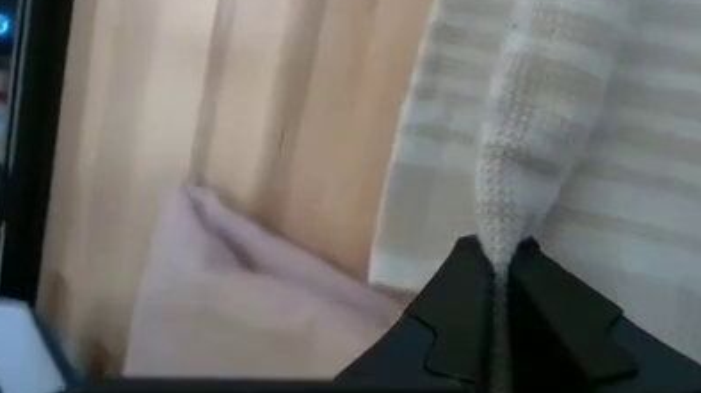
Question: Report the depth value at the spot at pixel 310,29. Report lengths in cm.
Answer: 20.5 cm from the camera.

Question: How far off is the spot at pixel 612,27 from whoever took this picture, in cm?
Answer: 12.3 cm from the camera.

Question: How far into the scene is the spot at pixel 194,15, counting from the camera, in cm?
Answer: Estimated at 25.4 cm.

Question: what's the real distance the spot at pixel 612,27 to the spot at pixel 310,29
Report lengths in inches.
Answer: It's about 4.4 in.

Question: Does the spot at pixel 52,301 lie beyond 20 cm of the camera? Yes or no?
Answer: Yes

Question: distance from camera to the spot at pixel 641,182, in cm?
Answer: Maybe 12.7 cm.

